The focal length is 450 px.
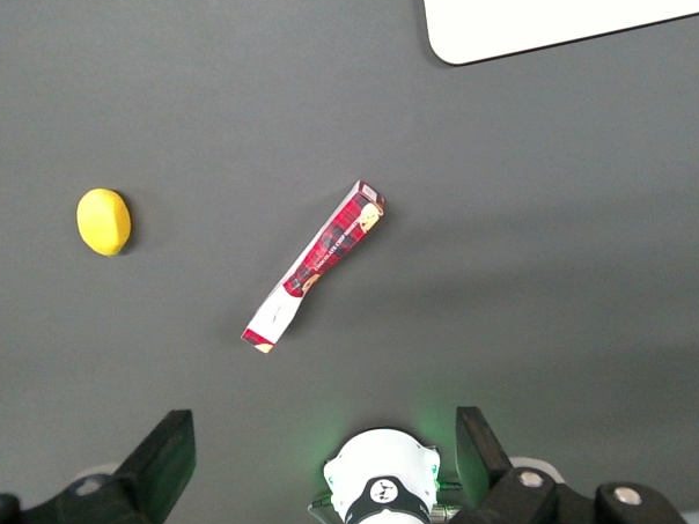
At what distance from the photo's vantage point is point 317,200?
0.594 meters

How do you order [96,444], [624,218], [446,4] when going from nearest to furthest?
[446,4] < [624,218] < [96,444]

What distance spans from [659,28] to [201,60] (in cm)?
54.4

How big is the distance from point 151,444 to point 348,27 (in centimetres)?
52.1

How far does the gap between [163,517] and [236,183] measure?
1.644ft

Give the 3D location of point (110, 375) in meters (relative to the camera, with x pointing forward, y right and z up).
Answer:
(0.678, -0.361, -0.172)

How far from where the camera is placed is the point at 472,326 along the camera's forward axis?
651mm

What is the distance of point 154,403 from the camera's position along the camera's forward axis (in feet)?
2.278

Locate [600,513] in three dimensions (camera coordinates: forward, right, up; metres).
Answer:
(0.094, 0.054, -0.054)

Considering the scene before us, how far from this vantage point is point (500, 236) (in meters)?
0.608

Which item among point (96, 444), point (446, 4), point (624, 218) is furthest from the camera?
point (96, 444)

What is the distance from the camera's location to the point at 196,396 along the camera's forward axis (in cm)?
69.1

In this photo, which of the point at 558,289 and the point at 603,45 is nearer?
the point at 603,45

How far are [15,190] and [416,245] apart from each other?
53.0 centimetres

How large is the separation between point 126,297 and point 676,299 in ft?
2.577

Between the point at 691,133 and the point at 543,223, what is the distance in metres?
0.209

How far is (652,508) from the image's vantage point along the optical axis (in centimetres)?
8.9

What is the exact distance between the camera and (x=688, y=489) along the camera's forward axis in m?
0.745

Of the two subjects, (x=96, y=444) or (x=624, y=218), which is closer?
(x=624, y=218)

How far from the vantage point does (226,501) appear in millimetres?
761

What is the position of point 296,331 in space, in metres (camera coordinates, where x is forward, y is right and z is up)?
(0.655, -0.077, -0.101)

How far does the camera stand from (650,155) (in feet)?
1.881

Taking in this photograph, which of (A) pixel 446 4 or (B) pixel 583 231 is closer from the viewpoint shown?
(A) pixel 446 4
